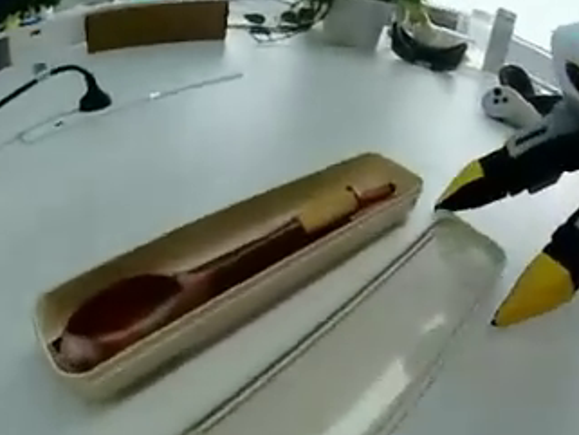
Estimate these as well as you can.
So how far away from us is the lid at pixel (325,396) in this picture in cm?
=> About 14.1 cm.
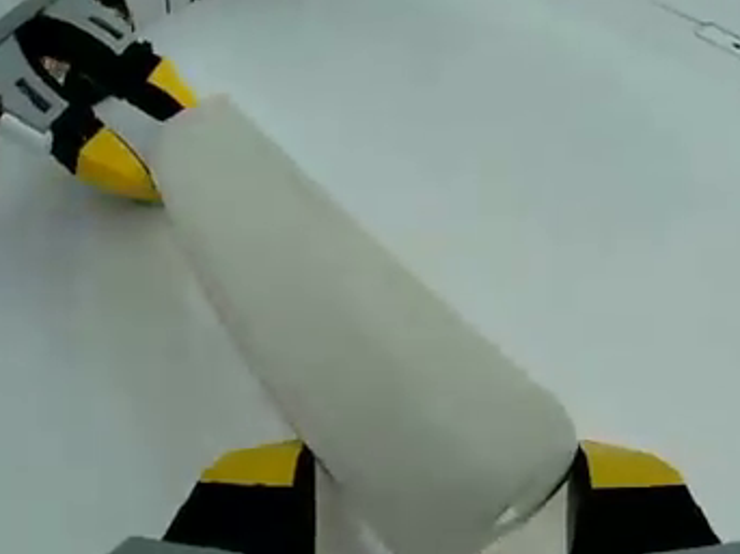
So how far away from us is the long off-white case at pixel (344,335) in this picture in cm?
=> About 12.9 cm.
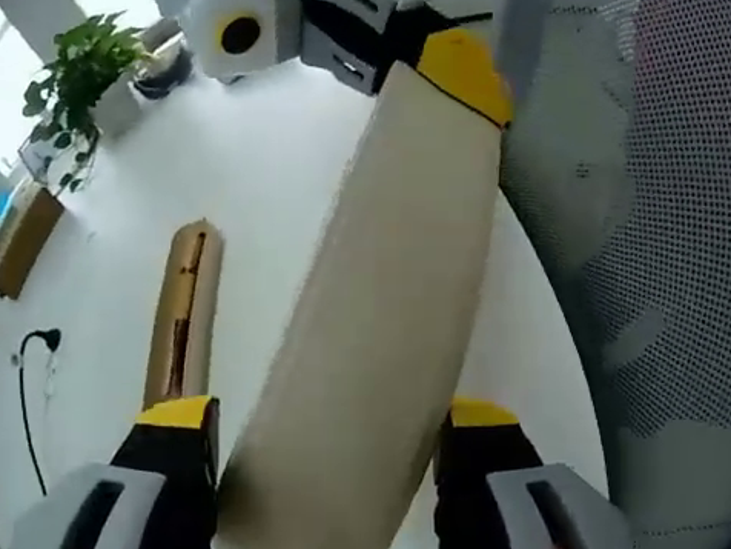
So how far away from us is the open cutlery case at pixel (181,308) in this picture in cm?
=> About 25.3 cm.
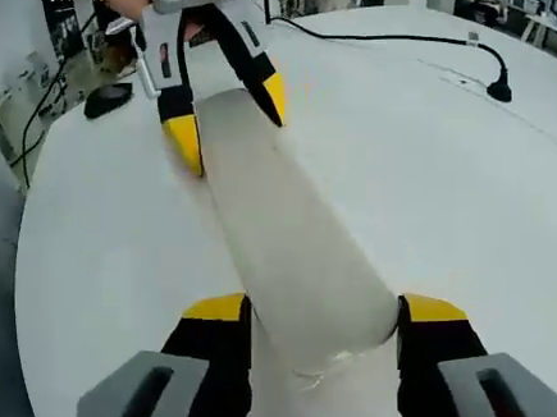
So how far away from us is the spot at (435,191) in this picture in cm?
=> About 17.7 cm.
